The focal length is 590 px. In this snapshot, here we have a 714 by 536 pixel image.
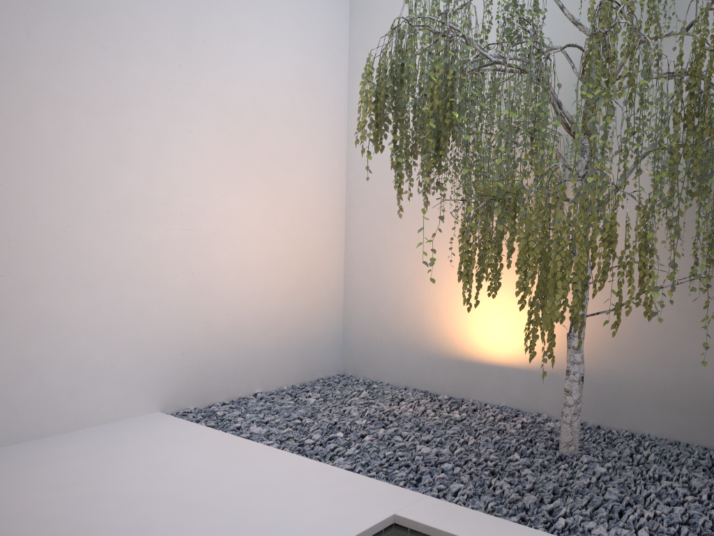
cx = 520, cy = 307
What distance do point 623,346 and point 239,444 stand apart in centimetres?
224

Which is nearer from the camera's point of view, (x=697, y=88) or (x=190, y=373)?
(x=697, y=88)

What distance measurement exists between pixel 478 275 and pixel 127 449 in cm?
206

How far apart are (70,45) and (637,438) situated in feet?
12.5

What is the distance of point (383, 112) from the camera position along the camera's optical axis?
8.12ft

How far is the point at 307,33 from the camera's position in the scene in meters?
4.28

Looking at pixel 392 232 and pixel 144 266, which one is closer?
pixel 144 266

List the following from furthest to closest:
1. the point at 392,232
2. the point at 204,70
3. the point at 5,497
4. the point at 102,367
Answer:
the point at 392,232
the point at 204,70
the point at 102,367
the point at 5,497

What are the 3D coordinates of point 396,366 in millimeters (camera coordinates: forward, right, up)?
(4602, -978, -458)

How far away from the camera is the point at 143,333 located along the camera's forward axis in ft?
11.5

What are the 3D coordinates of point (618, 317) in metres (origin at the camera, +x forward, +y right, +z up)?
(2.18, 0.36, -0.04)

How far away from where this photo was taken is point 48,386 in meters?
3.11

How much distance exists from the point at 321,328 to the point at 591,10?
10.7 ft

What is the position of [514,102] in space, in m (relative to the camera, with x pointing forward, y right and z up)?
(2.78, -0.05, 0.97)

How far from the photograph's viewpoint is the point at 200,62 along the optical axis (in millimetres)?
3630

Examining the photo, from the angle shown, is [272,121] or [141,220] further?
[272,121]

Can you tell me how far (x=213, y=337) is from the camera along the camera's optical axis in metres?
3.89

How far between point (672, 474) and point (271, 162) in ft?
11.1

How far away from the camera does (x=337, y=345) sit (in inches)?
190

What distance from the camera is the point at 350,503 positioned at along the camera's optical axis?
2.49 m

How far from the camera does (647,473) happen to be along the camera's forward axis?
306 centimetres

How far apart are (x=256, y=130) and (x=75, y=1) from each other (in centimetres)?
115

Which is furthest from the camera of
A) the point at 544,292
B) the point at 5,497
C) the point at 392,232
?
the point at 392,232
